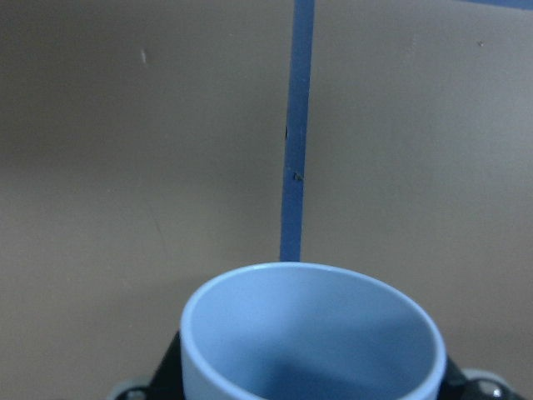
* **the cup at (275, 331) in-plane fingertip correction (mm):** left by 9, up by 9
